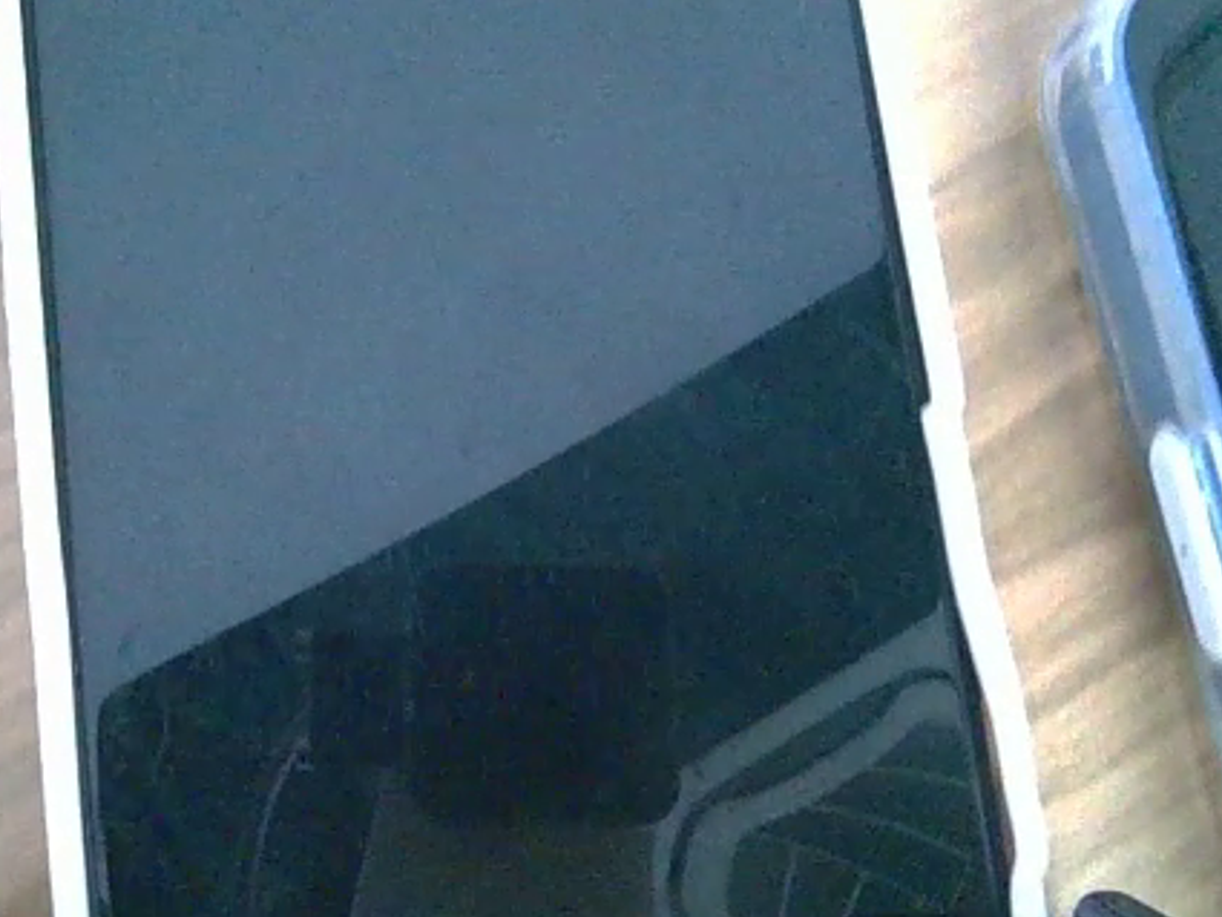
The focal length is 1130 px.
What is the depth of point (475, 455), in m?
0.095
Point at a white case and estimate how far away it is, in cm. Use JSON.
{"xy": [481, 447], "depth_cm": 9.5}
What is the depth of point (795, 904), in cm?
9.1
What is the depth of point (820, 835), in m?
0.091
